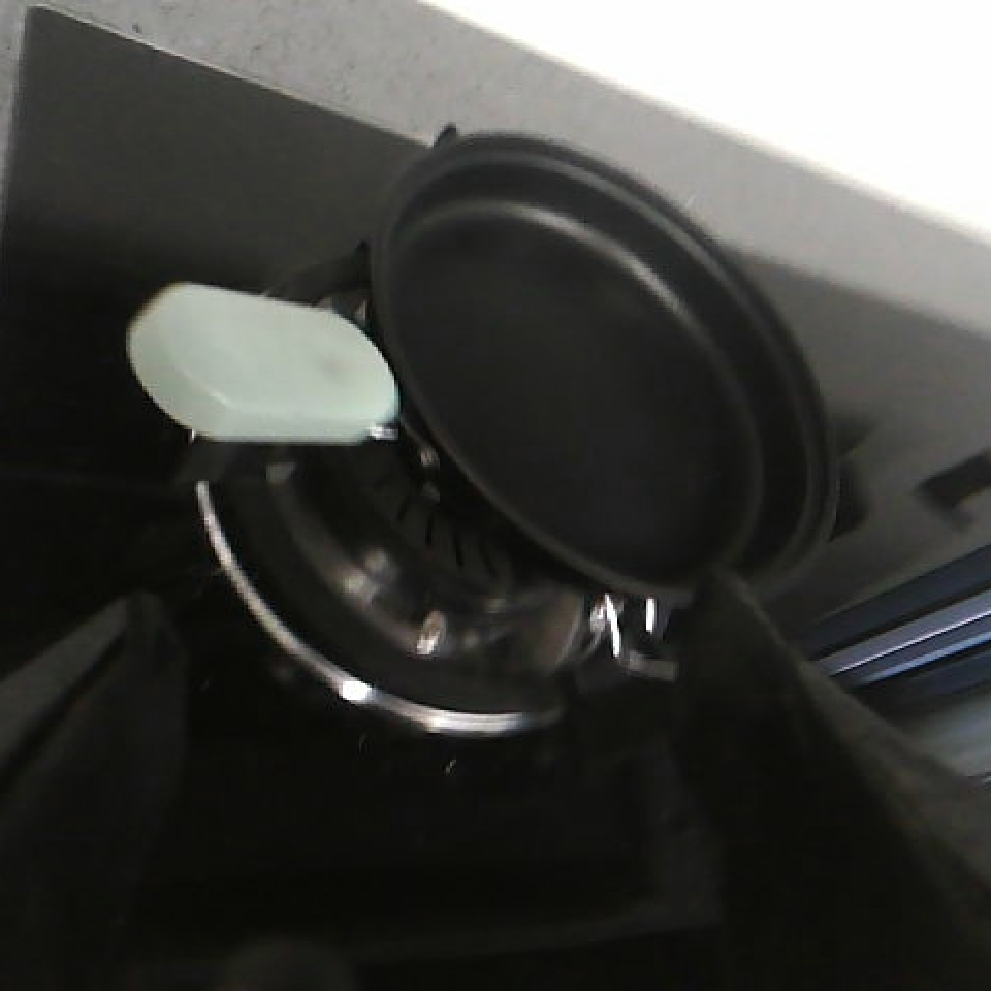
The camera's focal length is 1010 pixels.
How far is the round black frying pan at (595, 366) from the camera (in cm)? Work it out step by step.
Physical size ≈ 16.0 cm
Opposite edges: (412, 167), (781, 568)
Apparent size = √((781 - 412)² + (568 - 167)²) = 545 px
Distance from the camera = focal length · physical size / apparent size = 1010 · 16.0 / 545 = 29.7 cm
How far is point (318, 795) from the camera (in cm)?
28.6
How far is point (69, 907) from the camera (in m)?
0.085
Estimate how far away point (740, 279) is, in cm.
34.9
